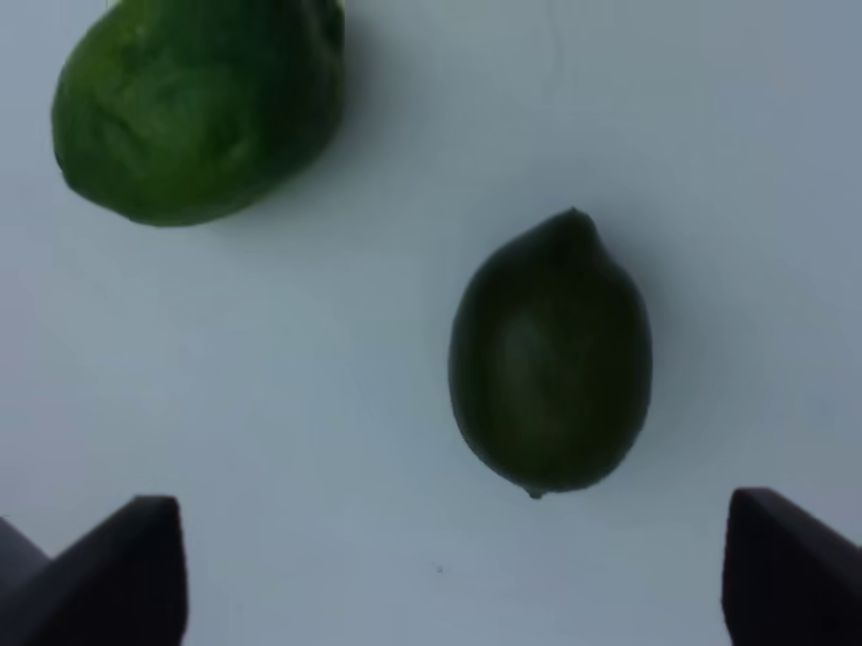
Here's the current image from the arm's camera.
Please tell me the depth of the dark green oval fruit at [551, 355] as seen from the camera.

about 0.214 m

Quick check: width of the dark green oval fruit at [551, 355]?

about 0.062 m

